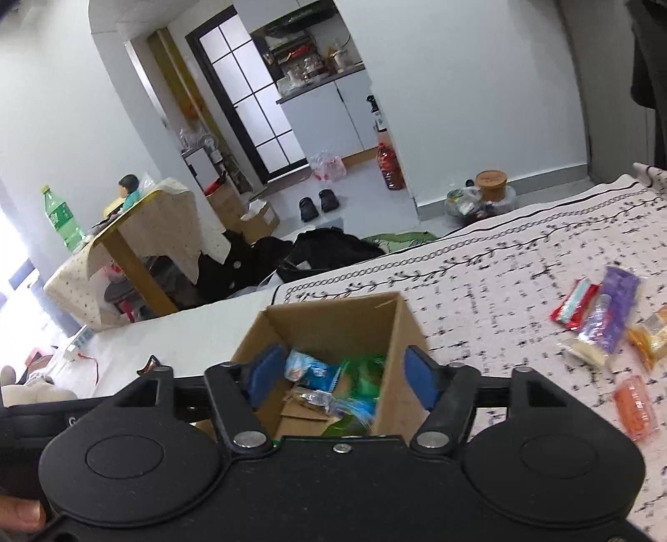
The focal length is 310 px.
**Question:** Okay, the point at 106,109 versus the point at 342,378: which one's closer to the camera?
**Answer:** It's the point at 342,378.

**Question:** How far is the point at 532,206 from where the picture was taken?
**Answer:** Somewhere near 16.0in.

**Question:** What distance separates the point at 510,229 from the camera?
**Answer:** 15.2in, roughly.

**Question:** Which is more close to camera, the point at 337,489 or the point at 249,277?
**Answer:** That's the point at 337,489.

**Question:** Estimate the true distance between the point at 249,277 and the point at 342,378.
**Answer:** approx 48.0in

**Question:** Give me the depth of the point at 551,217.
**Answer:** 14.0in.

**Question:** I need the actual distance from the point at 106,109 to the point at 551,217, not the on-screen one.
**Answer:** approx 74.7in

